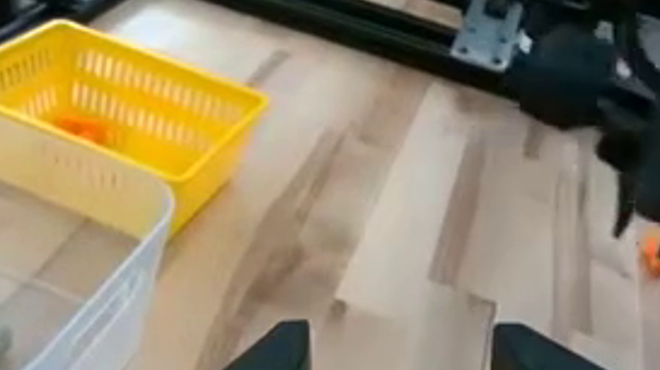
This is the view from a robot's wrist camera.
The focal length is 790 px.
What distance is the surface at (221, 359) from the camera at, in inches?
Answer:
About 14.6 in from the camera.
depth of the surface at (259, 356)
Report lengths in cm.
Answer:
Somewhere near 9.2 cm.
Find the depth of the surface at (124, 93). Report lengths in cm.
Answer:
The camera is 50.3 cm from the surface at (124, 93).
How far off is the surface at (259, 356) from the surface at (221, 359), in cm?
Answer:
approx 29.1 cm
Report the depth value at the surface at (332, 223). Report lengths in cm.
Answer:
48.0 cm or so.
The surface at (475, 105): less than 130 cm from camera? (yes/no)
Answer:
yes
